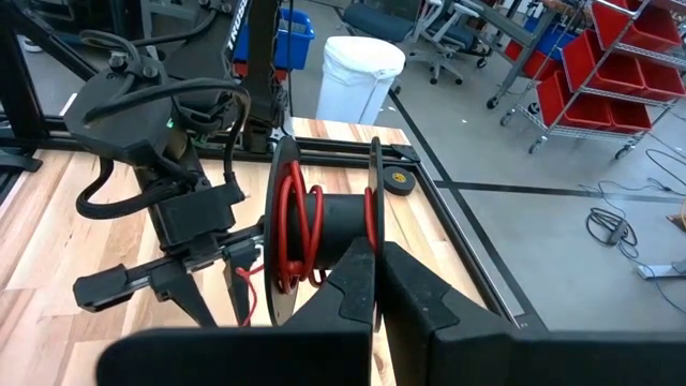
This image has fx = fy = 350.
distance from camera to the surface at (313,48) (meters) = 3.2
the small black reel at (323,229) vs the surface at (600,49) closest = small black reel at (323,229)
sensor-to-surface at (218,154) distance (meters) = 0.7
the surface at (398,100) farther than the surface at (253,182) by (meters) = 2.3
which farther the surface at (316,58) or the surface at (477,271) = surface at (316,58)
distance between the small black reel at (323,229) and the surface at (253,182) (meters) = 0.6
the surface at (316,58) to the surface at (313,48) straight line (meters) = 0.2
